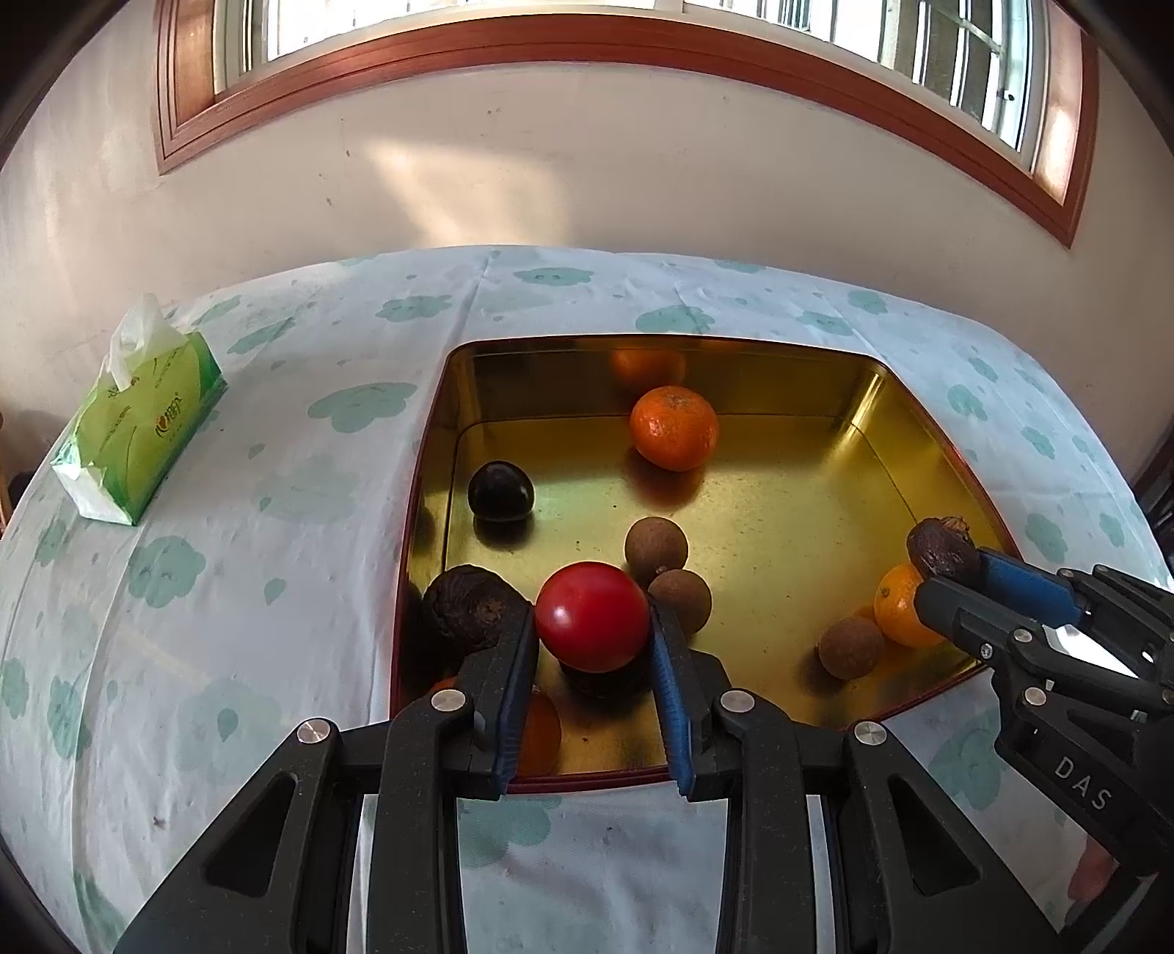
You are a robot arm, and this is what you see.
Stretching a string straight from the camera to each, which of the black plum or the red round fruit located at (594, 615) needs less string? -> the red round fruit
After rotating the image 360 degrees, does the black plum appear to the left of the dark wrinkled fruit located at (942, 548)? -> yes
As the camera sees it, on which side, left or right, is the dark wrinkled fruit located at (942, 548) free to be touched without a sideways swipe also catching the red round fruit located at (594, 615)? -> right
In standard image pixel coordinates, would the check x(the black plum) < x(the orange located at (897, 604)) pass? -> yes
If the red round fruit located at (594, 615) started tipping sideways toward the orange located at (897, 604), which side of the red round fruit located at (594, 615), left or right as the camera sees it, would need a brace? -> right
